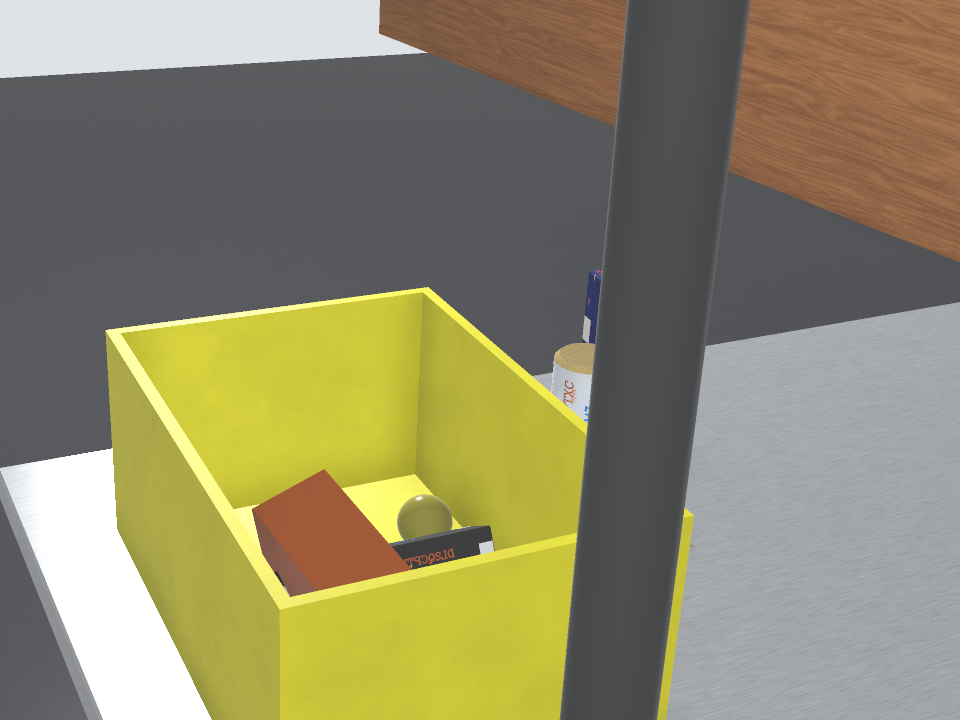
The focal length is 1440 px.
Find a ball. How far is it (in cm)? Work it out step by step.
Location: (423, 517)
Edge pixels: (397, 520), (449, 509)
Apparent span = √((449 − 397)² + (520 − 509)²) = 53 px
Real span ≈ 4.0 cm
Distance from the camera = focal length × real span / apparent span = 1440 × 4.0 / 53 = 108.7 cm
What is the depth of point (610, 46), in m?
5.095
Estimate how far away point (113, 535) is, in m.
1.118
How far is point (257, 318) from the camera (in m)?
1.098
